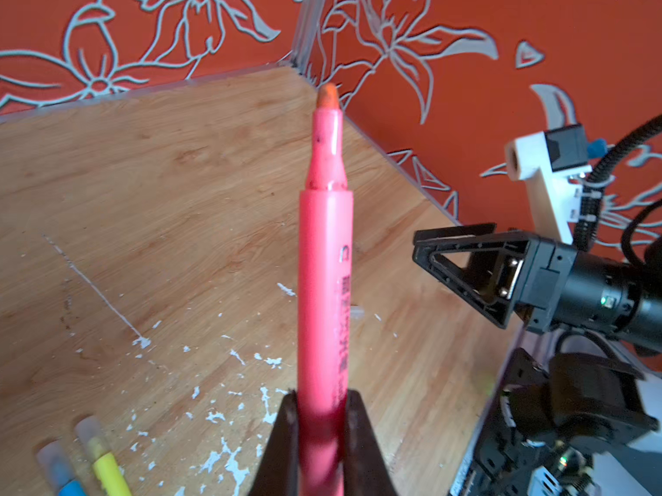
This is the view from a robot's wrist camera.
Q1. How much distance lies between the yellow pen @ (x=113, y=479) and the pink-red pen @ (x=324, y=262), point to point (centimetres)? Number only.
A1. 30.9

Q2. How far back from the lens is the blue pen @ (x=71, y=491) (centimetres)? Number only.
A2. 23.5

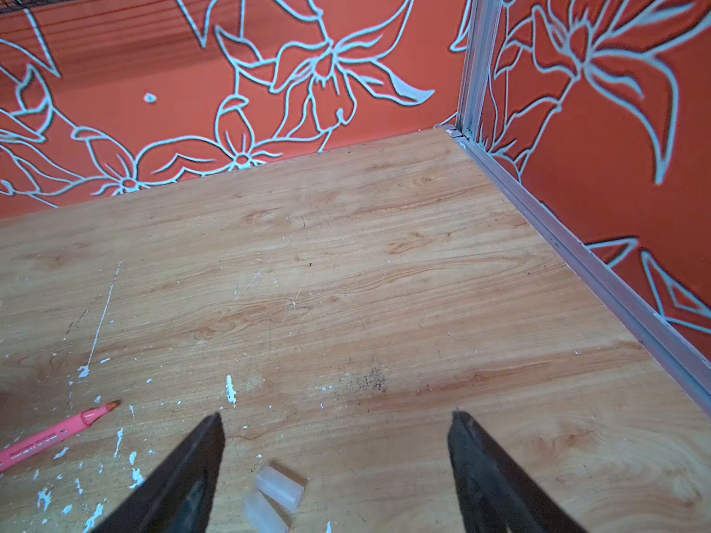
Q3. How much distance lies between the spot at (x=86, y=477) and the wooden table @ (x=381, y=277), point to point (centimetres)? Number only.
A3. 32.3

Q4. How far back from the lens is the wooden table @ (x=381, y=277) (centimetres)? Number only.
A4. 35.8

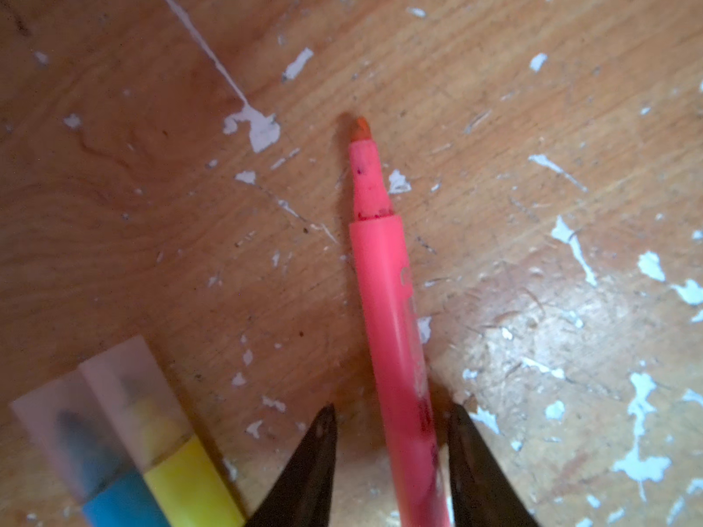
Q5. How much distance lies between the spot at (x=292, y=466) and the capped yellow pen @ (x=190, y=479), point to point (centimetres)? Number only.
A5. 4.8

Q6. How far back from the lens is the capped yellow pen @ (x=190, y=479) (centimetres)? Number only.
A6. 10.0

